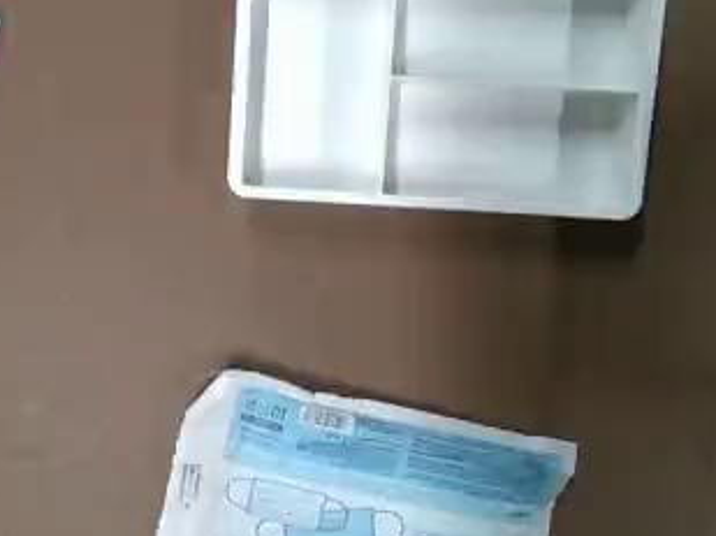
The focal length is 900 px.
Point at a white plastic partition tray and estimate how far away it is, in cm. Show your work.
Location: (408, 77)
Endpoints: (234, 67), (655, 89)
Span in pixels = sqrt((655 - 234)**2 + (89 - 67)**2) = 422 px
Actual span ~ 23.9 cm
Distance from the camera = focal length * actual span / span in pixels = 900 * 23.9 / 422 = 51.0 cm
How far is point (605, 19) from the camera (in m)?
0.524
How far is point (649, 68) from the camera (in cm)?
50.4
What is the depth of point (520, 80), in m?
0.531
